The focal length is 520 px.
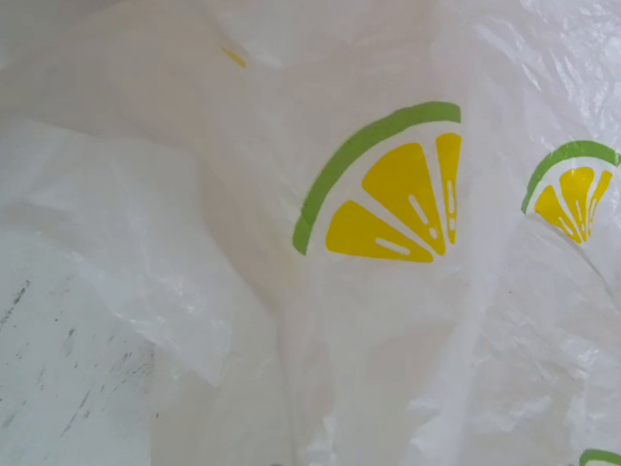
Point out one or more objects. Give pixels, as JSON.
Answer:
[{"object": "bag", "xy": [412, 224]}]

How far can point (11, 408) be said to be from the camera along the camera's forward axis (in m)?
0.237

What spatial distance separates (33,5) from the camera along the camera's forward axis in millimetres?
238

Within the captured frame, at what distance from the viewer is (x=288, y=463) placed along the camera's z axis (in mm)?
233

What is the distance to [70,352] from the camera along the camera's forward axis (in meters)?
0.244

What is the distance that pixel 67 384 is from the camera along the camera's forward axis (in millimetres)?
244

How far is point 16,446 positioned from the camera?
238 millimetres

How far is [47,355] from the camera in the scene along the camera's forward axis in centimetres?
24.1
